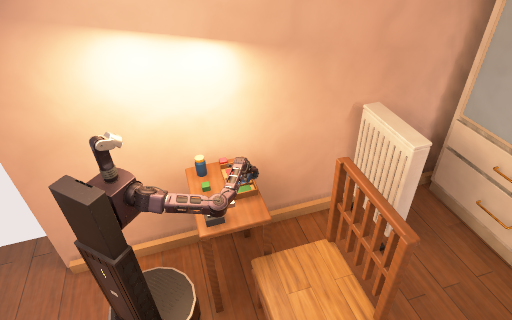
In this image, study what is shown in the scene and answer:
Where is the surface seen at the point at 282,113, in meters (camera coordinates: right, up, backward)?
(0.180, 0.316, -2.282)

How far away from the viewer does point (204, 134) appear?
219.9cm

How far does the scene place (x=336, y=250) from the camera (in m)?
1.975

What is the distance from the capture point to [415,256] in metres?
2.493

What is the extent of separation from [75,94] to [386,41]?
1915mm

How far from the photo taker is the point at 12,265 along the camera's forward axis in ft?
8.435

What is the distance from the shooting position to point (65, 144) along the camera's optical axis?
1.964m

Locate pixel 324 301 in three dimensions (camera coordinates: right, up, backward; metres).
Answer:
(0.353, -0.729, -1.728)

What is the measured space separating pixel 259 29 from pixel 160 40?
0.551 metres

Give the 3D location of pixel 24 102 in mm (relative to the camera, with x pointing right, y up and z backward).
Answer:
(-1219, 303, -1765)

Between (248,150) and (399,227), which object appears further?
(248,150)

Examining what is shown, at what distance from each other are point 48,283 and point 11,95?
143.9cm

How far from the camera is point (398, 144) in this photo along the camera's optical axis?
205.5 centimetres

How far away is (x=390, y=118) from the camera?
2180mm

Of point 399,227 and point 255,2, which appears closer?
point 399,227

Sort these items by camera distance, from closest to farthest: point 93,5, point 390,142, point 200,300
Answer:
point 93,5
point 390,142
point 200,300

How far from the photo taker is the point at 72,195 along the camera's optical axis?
4.234ft

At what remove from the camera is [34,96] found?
5.782 feet

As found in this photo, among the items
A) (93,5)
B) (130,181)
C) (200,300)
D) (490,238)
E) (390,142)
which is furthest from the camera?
(490,238)

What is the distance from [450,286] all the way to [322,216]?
101.9 centimetres

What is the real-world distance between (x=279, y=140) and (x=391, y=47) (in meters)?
0.968

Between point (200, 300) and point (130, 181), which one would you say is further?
point (200, 300)

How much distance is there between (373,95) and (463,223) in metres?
1.325
